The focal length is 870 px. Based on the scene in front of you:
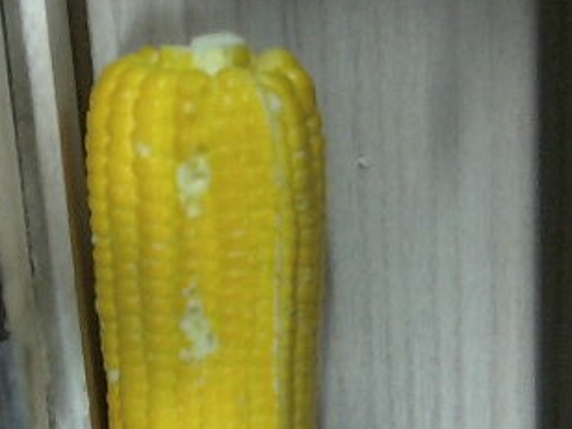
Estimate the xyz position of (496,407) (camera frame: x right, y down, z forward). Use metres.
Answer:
(0.066, 0.061, 0.286)

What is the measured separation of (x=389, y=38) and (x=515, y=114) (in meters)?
0.045

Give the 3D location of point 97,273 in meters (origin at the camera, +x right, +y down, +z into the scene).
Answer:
(-0.044, 0.014, 0.199)

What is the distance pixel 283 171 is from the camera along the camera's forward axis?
0.193 meters

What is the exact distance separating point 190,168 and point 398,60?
9.5cm

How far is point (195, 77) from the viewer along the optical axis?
189mm

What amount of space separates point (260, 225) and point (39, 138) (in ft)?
0.173

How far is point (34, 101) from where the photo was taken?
0.608 feet

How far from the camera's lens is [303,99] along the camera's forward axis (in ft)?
0.648

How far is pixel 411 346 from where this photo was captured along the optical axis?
278mm

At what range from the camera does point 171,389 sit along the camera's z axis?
0.201 metres

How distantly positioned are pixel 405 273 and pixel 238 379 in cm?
8.6

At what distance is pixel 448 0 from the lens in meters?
0.256

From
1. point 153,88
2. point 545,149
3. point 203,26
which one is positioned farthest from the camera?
point 545,149

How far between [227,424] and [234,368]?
14mm

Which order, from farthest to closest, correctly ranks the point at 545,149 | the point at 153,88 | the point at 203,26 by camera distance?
the point at 545,149 → the point at 203,26 → the point at 153,88

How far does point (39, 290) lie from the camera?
191 mm

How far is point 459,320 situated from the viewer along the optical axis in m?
0.278

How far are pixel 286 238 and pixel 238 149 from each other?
24 millimetres

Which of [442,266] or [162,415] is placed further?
[442,266]

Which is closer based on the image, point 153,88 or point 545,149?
point 153,88

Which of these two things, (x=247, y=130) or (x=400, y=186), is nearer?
(x=247, y=130)

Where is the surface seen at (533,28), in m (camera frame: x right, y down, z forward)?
(0.072, -0.054, 0.262)
